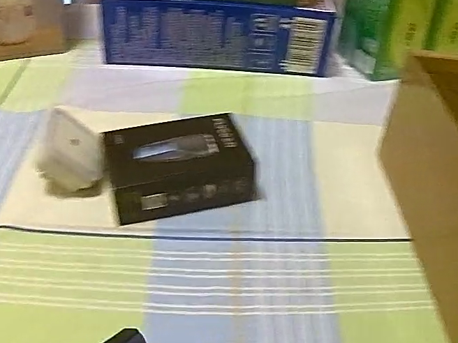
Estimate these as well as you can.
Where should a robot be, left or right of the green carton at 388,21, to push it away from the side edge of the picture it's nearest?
right
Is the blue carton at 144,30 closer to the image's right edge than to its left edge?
no
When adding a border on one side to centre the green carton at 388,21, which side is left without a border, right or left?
left
